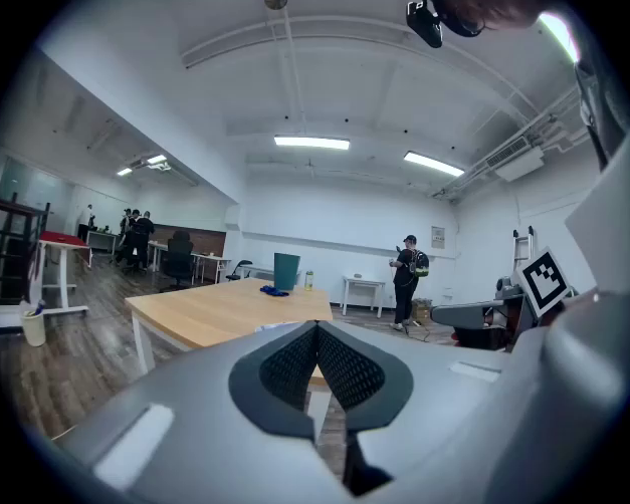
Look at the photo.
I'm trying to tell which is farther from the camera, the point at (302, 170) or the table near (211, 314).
point at (302, 170)
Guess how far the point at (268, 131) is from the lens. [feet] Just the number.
7.5
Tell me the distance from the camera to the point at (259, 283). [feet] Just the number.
4.1
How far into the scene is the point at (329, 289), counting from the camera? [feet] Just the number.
11.1
